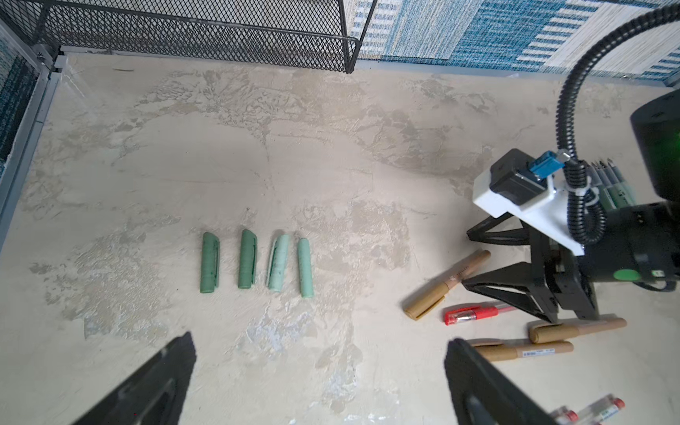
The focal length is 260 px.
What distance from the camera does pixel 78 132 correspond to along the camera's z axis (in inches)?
11.21

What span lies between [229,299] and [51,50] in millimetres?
412

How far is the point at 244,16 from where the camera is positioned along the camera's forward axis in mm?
317

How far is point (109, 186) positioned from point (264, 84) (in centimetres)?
22.9

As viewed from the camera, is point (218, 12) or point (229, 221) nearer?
point (229, 221)

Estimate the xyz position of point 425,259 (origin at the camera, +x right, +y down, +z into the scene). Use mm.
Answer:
(102, 53, 333)

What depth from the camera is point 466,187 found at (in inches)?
15.24

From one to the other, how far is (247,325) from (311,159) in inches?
7.80

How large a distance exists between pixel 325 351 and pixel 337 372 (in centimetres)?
2.1

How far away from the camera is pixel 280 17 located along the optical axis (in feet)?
1.05

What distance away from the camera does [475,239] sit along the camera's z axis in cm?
35.0

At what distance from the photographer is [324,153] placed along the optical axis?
13.86 inches

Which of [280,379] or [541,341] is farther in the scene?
[541,341]

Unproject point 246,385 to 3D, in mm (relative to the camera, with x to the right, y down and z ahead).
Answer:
(-88, 150, 244)

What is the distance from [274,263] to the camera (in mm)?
278

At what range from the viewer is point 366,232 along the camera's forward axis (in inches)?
12.85

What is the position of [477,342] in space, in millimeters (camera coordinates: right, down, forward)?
(151, 135, 312)

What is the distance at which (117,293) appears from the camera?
0.794 feet

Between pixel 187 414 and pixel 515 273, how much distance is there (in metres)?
0.32

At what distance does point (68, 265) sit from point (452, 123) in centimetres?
51.3

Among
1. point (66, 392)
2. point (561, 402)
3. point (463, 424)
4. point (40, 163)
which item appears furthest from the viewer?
point (561, 402)

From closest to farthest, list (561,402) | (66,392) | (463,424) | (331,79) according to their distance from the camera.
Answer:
(463,424) → (66,392) → (561,402) → (331,79)
